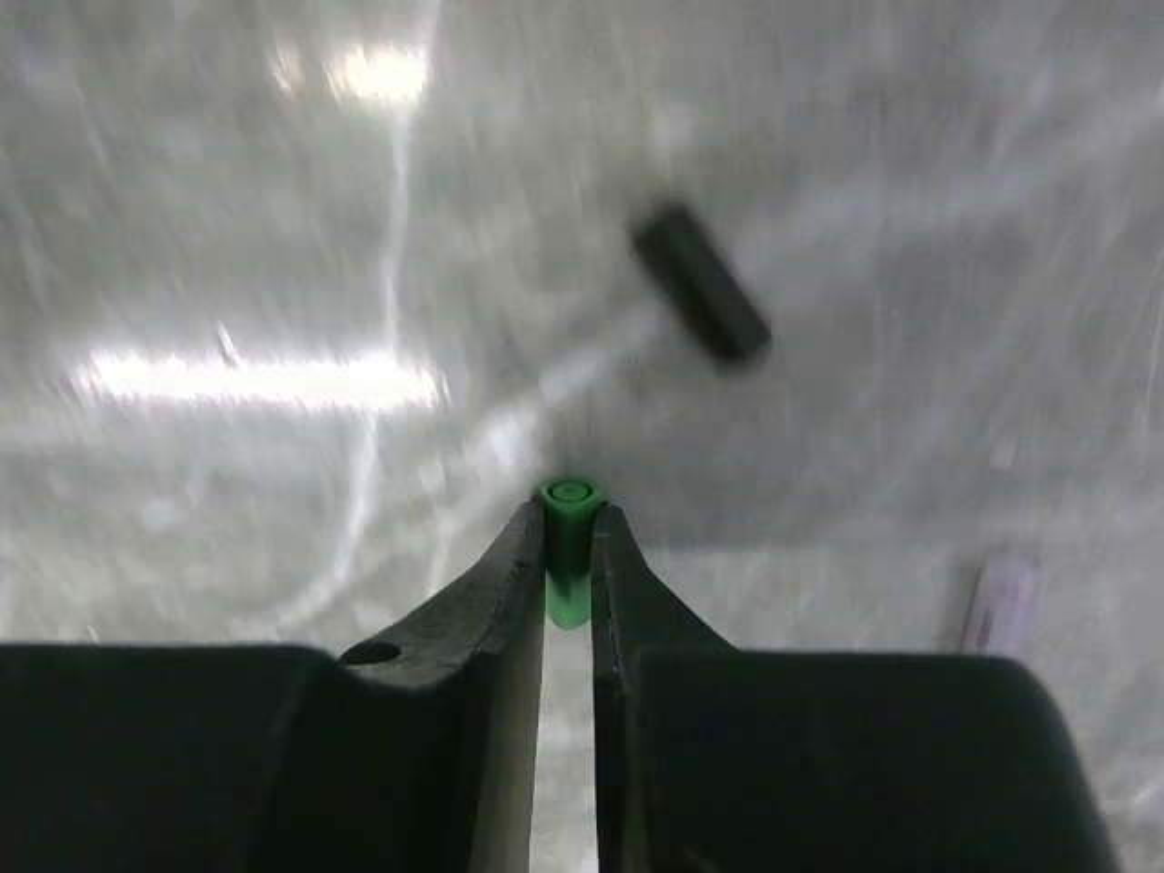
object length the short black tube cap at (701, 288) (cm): 3.2
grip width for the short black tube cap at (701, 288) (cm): 1.2
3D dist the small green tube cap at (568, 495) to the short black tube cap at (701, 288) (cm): 4.8
